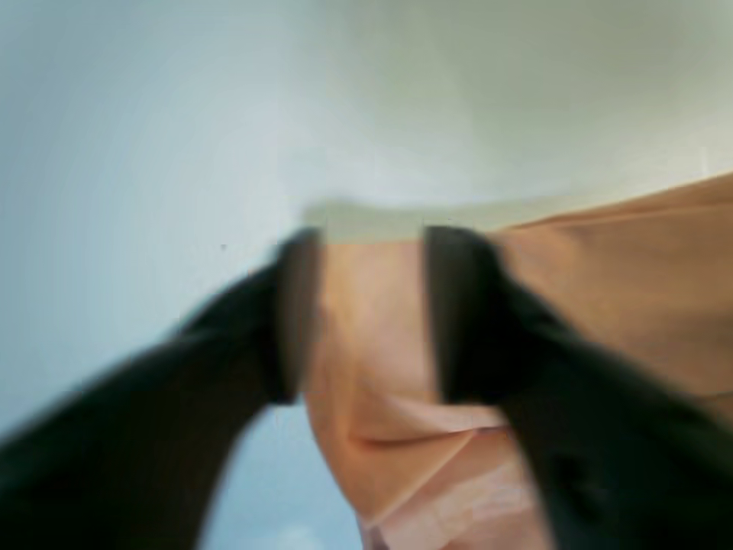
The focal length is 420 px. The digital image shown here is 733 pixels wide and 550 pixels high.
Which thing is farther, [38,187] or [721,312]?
[38,187]

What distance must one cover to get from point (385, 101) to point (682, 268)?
141 mm

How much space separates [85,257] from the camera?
204mm

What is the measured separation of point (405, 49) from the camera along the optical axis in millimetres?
187

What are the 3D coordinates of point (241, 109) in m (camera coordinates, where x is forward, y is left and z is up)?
(0.198, 0.058, 0.077)

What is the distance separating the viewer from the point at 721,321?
15.2 cm

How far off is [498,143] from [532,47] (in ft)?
0.149

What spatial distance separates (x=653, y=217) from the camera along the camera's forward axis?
16.1 centimetres

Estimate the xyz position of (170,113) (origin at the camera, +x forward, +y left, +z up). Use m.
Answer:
(0.204, 0.094, 0.078)

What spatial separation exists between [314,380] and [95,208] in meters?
0.136

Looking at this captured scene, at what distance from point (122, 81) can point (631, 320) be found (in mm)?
253

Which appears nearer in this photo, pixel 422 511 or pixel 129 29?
pixel 422 511

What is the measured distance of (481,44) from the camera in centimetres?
18.1

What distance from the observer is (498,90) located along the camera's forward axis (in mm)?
178

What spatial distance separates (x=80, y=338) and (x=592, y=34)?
0.268 meters

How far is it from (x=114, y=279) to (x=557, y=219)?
202 millimetres

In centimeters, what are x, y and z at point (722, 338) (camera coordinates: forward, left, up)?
(15.0, -13.5, -2.4)

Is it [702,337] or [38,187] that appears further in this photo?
[38,187]

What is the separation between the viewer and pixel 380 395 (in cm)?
16.7

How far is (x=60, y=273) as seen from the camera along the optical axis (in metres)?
0.205

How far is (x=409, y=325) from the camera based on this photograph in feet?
0.567
